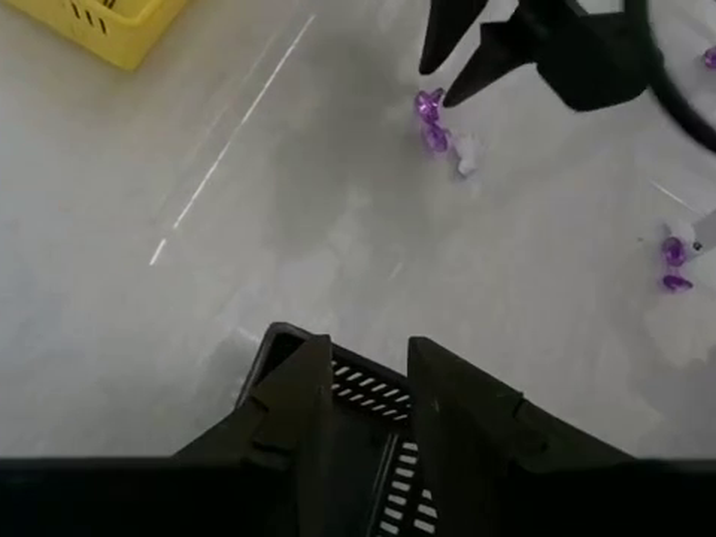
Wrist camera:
Depth to the spot at pixel (278, 430), please. In inches, please. Just the number.
=> 2.5
Depth to the spot at pixel (416, 492), please. In inches, please. Just the number.
=> 9.3
Depth to the spot at pixel (631, 324), please. In inches, please. Just the number.
=> 14.5
Depth to the spot at pixel (610, 330), please. In inches, please. Just the number.
=> 14.1
Depth to the spot at pixel (179, 397), please. In inches, please. Just the number.
=> 9.2
Depth to the spot at pixel (581, 223), please. In inches, please. Just the number.
=> 14.8
How far does the spot at pixel (257, 275) lie from the point of view of this shot? In inches, please. Just the number.
=> 10.4
Q: distance between the spot at pixel (610, 330) and the spot at pixel (278, 430)? In inches, please. Just the number.
=> 13.9
